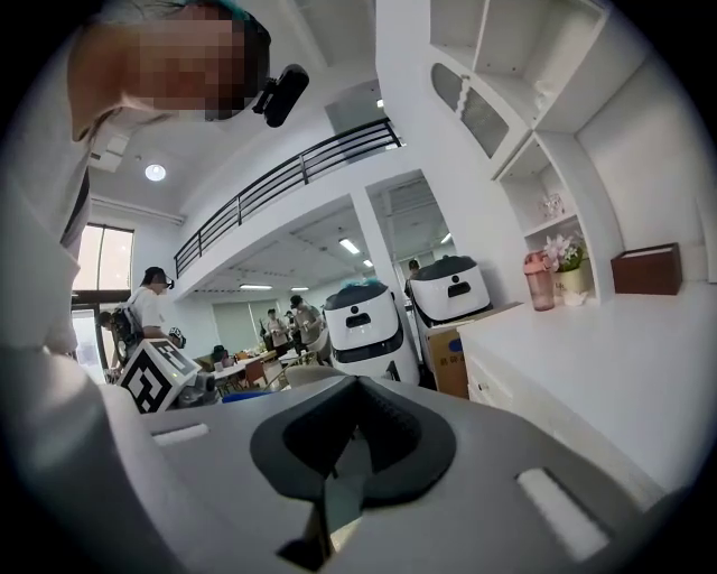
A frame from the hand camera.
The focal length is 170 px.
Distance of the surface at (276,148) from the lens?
about 262.7 cm

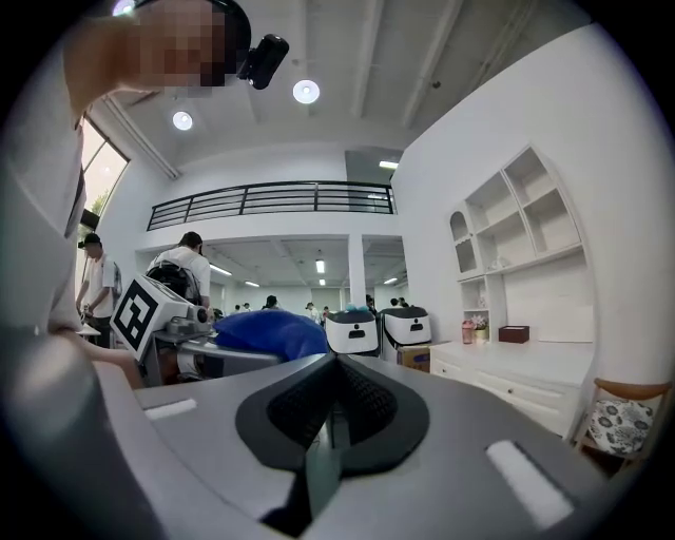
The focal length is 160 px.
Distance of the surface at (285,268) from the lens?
about 488.5 cm

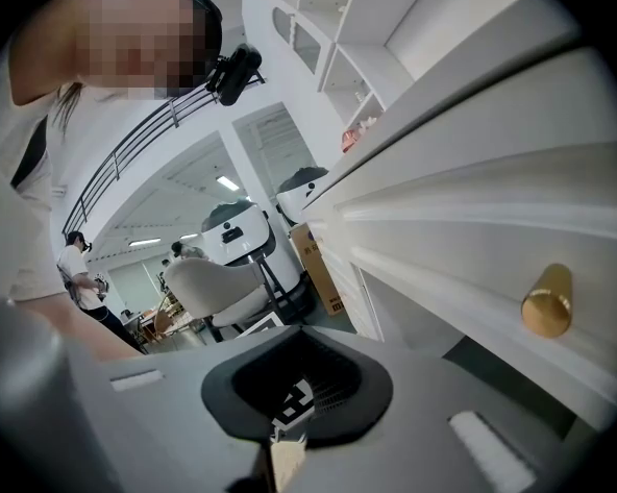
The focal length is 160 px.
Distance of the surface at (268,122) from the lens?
about 226.6 cm

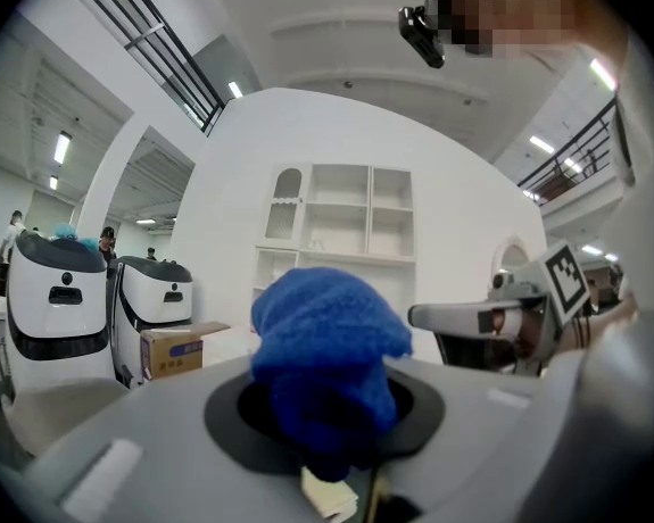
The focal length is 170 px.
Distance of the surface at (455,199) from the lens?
about 122.3 cm

